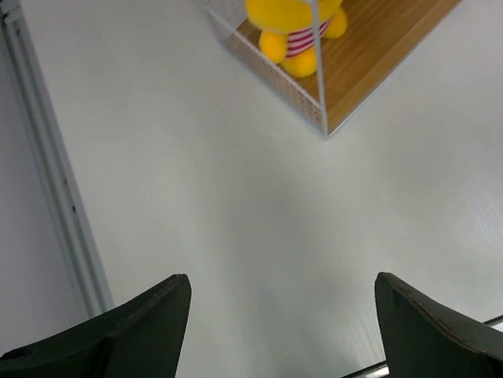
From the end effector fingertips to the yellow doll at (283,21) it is 311 millimeters.
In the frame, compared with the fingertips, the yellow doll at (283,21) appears higher.
